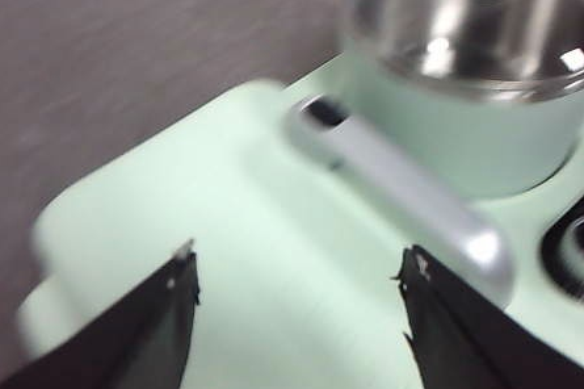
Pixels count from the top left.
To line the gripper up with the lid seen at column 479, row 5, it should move 97 mm right and 18 mm up.
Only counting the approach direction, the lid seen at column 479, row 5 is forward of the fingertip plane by 212 mm.
